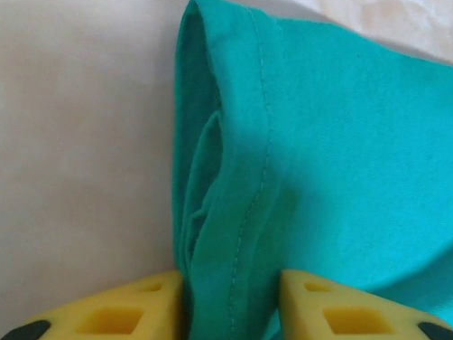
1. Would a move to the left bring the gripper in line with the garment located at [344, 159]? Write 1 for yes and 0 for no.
0
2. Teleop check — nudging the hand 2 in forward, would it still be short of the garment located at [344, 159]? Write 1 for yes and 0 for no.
0
